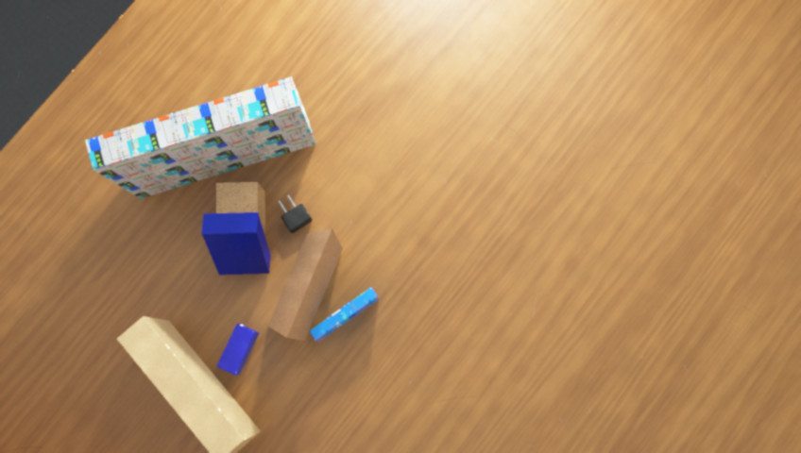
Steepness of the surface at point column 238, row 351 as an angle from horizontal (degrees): 1
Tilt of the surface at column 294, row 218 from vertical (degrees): 90
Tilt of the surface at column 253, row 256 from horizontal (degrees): 68
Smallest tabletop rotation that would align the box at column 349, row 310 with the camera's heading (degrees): 55
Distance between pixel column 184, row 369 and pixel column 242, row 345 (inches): 3.6
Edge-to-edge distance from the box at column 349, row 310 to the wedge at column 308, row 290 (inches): 0.2
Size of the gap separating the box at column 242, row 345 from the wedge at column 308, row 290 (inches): 0.5
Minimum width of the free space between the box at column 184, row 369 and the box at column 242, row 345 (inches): 0.5
